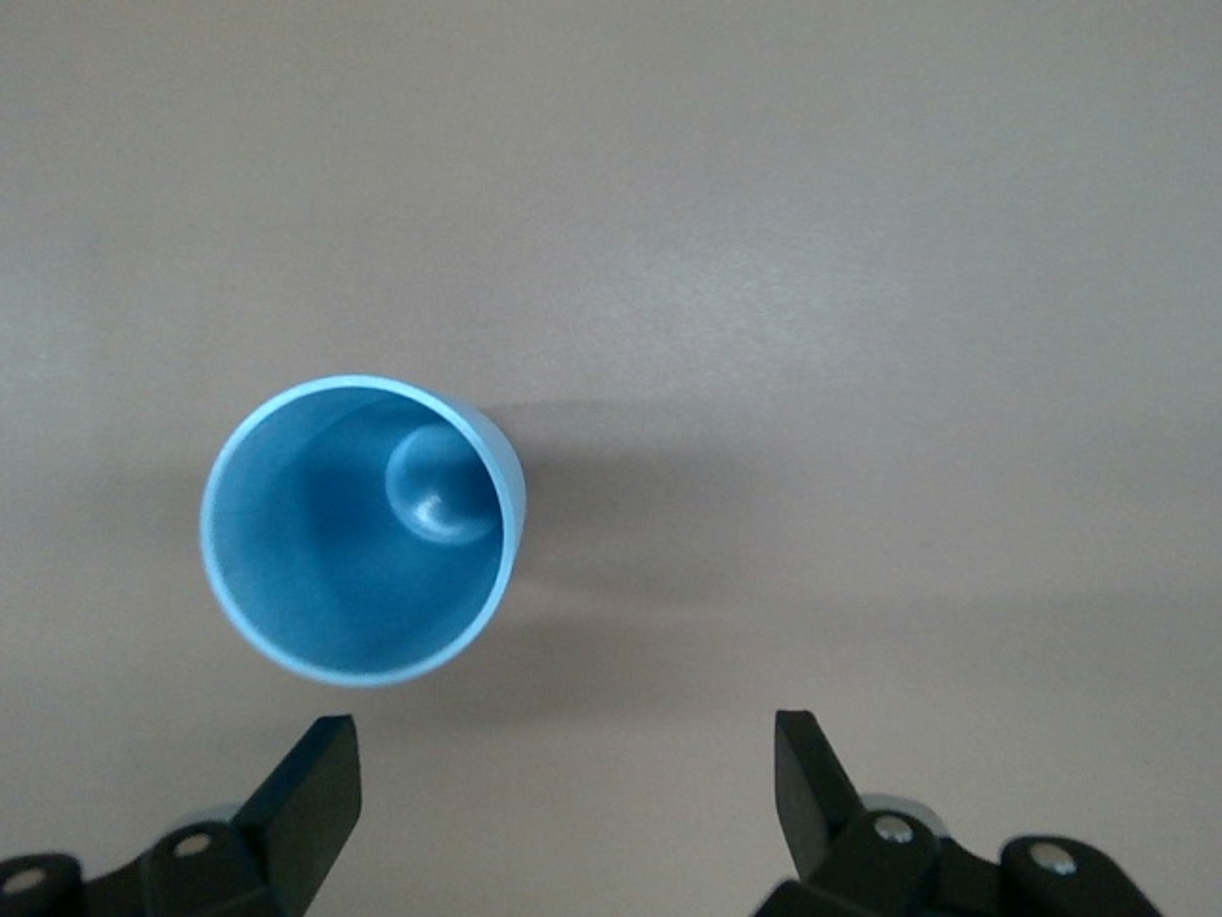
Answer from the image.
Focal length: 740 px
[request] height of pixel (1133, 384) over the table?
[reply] Its height is 0 inches.
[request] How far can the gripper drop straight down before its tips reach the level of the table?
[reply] The tips are 5 inches up.
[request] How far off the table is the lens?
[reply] The camera is at 11 inches.
